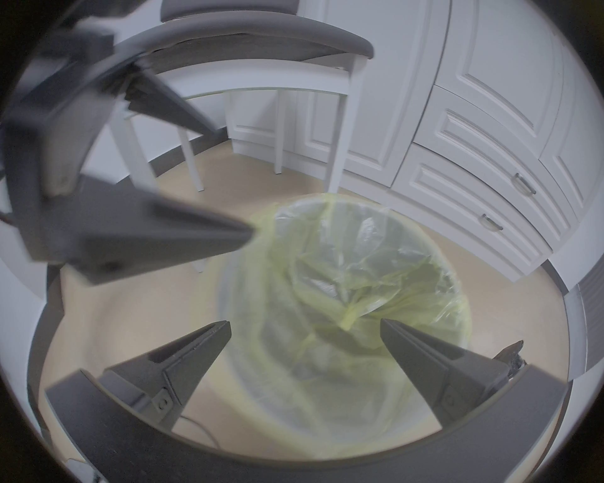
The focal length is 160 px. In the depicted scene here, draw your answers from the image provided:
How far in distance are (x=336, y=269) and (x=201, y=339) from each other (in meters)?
0.17

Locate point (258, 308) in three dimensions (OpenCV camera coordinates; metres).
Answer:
(-0.040, 0.061, 0.141)

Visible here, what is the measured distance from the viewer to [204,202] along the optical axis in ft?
1.72

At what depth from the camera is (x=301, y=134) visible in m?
0.55

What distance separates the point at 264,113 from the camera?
0.54 m

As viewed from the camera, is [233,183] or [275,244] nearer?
[275,244]

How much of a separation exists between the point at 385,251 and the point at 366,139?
448 millimetres

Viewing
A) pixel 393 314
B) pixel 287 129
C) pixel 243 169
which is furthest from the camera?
pixel 243 169

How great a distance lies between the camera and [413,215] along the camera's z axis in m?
0.55

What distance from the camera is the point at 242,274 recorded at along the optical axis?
129mm

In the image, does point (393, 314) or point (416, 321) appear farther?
point (393, 314)

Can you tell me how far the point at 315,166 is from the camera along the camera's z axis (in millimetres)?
627

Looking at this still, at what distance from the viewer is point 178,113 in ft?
0.26

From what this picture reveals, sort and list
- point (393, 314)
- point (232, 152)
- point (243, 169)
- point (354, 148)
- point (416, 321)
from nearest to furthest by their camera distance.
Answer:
1. point (416, 321)
2. point (393, 314)
3. point (354, 148)
4. point (243, 169)
5. point (232, 152)

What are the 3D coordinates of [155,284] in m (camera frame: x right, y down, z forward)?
(-0.379, 0.109, 0.325)

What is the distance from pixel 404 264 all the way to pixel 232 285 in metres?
0.18

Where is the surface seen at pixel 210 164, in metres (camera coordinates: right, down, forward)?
(-0.455, -0.385, 0.700)

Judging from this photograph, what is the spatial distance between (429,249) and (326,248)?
0.12m

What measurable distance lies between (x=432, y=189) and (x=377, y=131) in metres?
0.26

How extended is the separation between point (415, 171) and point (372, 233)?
1.430 feet

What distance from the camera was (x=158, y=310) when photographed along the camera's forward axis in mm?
288

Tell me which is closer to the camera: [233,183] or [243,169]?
[233,183]

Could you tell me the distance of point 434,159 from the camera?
1.242ft
